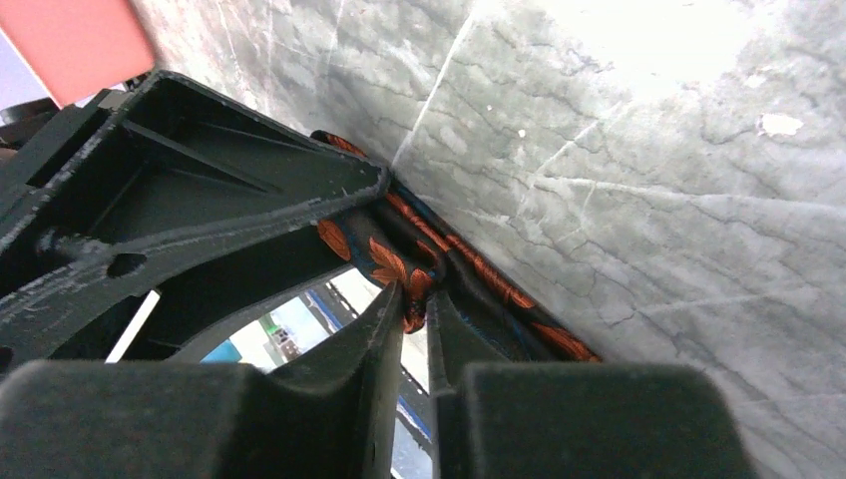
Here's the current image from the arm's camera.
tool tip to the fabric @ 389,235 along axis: 0.7 in
